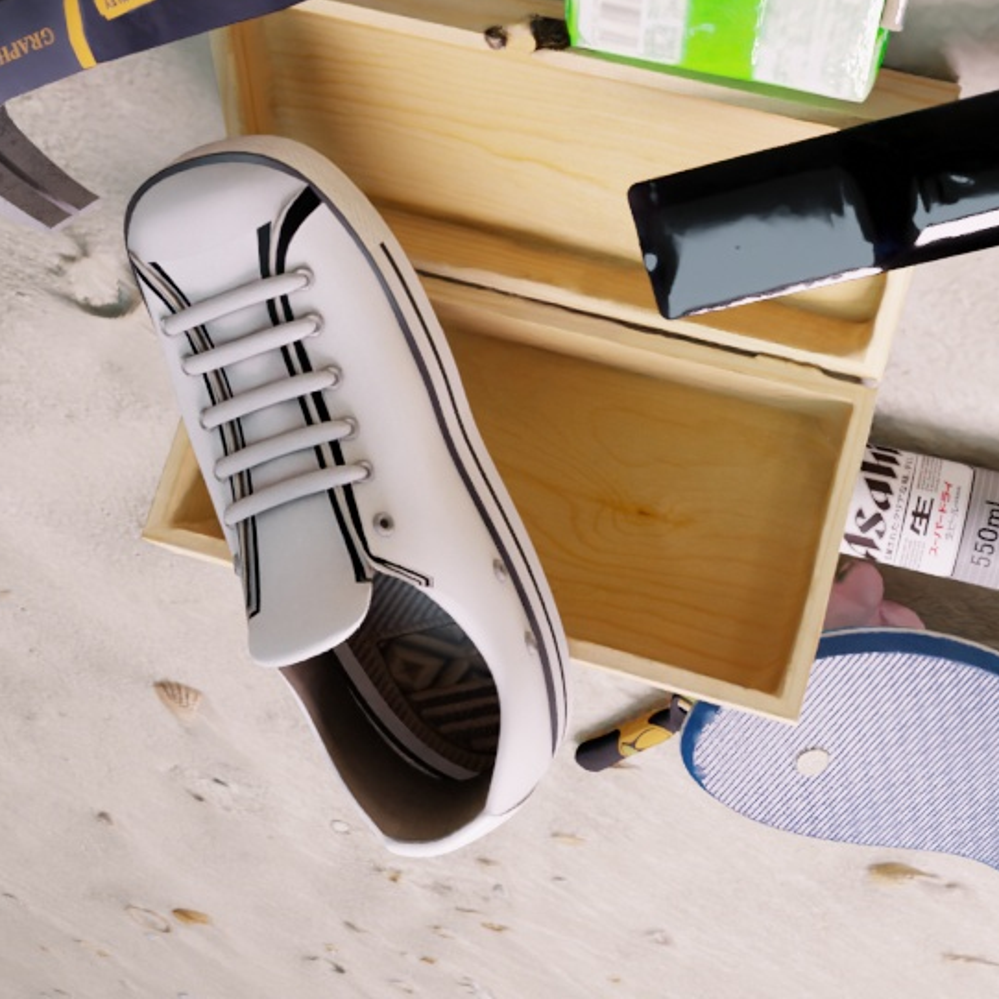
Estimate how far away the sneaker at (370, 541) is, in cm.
54.0
